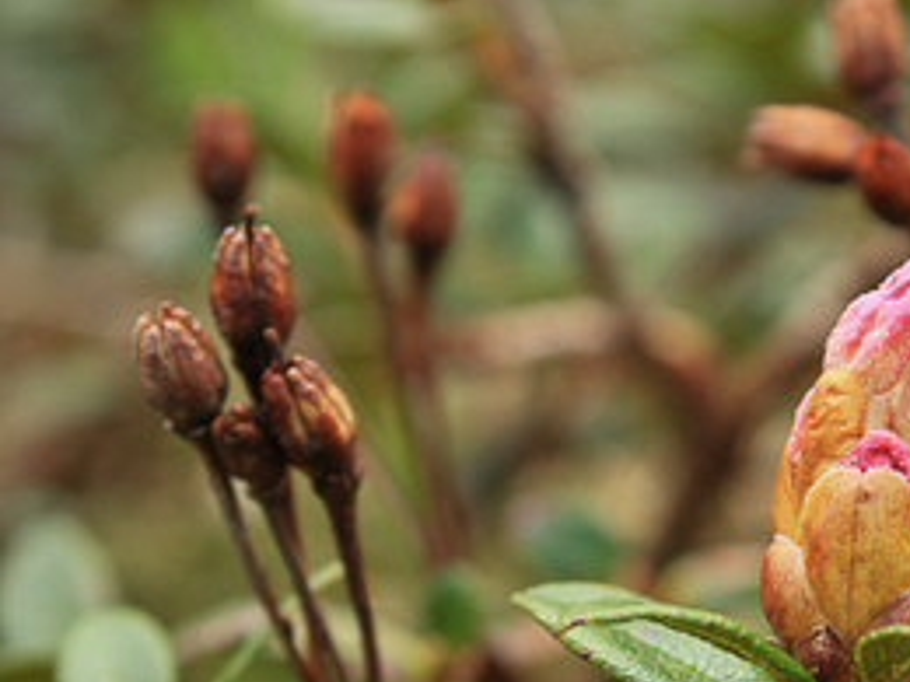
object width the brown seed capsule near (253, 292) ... 5 millimetres
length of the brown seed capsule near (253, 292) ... 10 millimetres
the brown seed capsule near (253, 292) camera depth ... 124 millimetres
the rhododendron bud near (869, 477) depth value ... 111 millimetres
